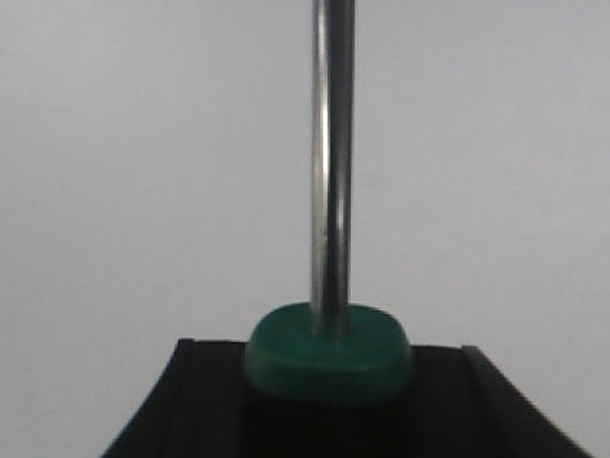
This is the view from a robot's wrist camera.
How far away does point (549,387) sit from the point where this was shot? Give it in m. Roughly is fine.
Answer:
Somewhere near 0.34 m.
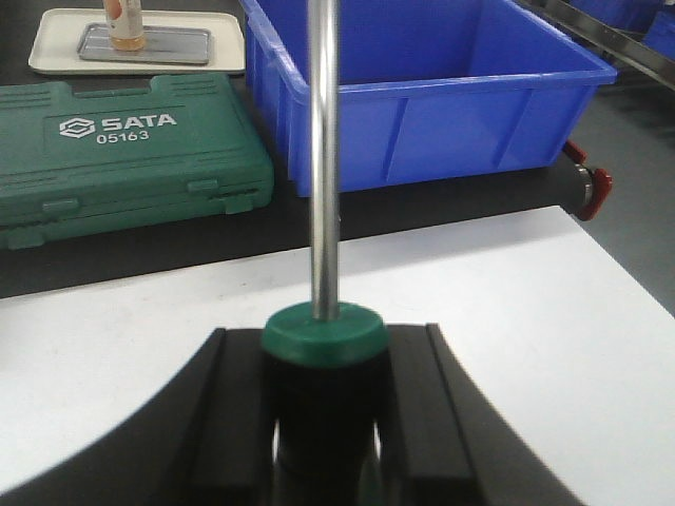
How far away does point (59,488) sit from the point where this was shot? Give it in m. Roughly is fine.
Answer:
Somewhere near 0.06 m.
